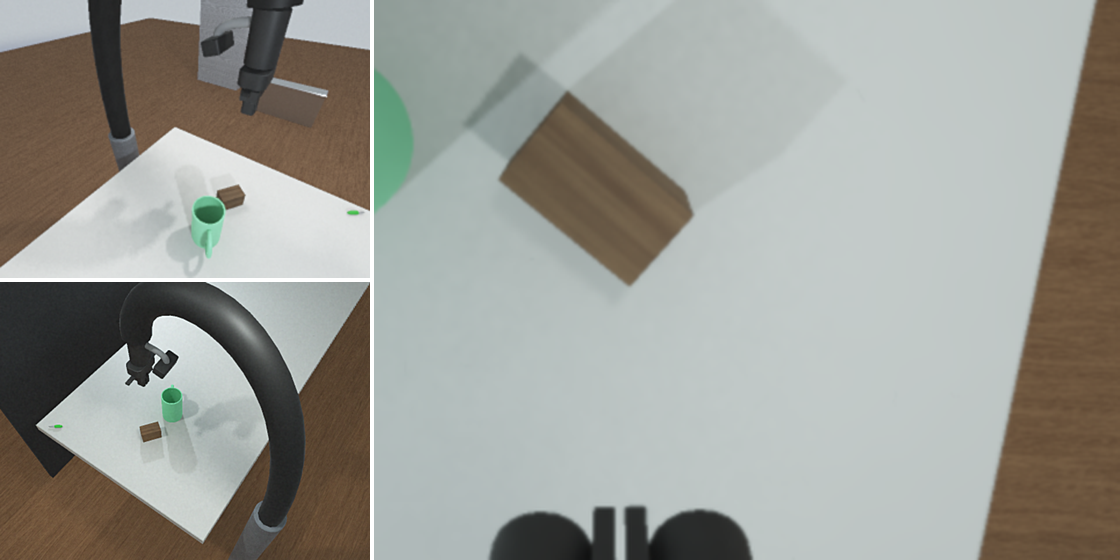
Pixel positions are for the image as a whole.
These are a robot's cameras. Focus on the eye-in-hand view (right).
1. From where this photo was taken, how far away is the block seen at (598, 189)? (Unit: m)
0.320
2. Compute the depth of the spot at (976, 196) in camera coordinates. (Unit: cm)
38.5
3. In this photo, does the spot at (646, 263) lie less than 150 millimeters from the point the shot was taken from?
No.
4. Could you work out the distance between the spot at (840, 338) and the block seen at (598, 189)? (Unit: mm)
129
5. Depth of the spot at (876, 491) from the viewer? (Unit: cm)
41.9
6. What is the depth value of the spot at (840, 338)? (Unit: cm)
39.5
